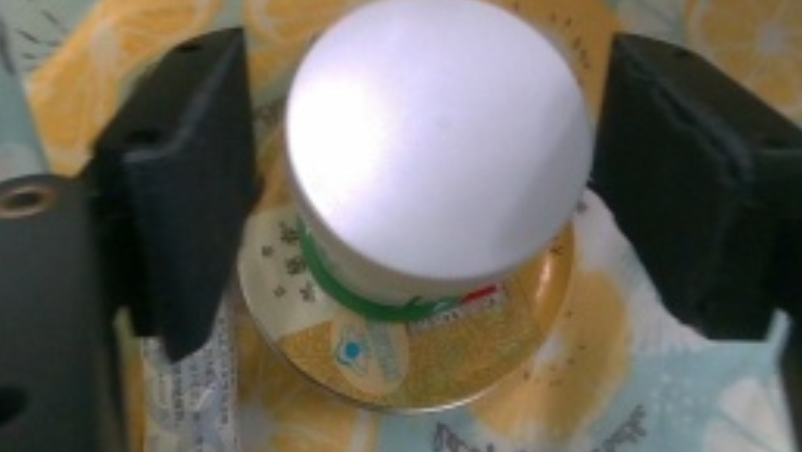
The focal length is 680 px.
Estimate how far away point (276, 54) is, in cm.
17.4
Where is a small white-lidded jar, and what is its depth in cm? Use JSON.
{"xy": [438, 123], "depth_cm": 8.9}
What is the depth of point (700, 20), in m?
0.191
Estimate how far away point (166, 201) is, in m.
0.077
